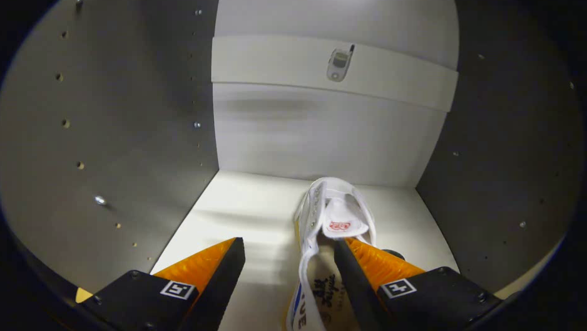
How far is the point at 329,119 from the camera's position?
0.278 m

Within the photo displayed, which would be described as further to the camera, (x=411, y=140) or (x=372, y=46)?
(x=411, y=140)

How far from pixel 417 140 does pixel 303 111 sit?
0.197 meters

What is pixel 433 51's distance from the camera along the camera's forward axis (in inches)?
7.62

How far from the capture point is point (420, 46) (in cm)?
19.4

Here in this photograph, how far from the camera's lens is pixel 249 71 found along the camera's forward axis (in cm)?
24.4

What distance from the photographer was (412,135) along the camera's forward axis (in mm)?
280

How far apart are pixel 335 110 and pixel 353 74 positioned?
64 mm

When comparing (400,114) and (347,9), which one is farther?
(400,114)

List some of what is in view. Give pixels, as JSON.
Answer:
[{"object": "shoe cabinet", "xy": [237, 215]}]

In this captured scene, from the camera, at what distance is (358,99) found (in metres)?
0.257

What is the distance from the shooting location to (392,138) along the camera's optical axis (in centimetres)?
28.8

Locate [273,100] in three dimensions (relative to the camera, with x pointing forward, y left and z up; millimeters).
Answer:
(268, 28, 103)

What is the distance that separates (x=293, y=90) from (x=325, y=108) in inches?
2.10

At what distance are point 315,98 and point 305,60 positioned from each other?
62 mm

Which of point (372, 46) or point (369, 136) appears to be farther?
point (369, 136)

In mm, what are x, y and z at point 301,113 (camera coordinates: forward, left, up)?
(277, -11, 83)

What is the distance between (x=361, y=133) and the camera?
28.7cm
